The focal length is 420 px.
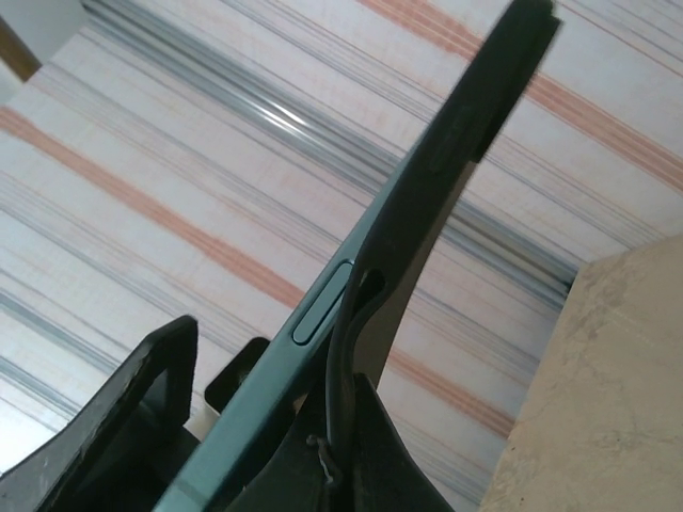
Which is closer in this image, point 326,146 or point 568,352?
point 568,352

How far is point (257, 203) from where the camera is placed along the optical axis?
68.9 cm

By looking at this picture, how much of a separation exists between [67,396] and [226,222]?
33.5cm

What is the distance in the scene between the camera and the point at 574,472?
43.9 centimetres

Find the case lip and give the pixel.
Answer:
(368, 309)

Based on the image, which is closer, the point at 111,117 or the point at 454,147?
the point at 454,147

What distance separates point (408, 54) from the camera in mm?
487

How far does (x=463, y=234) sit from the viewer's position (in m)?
0.706

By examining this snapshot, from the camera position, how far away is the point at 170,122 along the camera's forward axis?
70.4 centimetres

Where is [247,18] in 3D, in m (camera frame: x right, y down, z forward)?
(-0.128, -0.327, 0.581)

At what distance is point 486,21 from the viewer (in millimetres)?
402

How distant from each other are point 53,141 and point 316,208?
43.6 cm

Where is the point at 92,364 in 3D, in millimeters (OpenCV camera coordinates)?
(-357, 160, 603)

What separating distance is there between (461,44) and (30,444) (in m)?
0.741

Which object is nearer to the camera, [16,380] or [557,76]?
[557,76]

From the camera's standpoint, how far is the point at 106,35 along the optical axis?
726 millimetres

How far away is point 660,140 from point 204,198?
0.599 m

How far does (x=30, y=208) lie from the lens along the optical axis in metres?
0.643
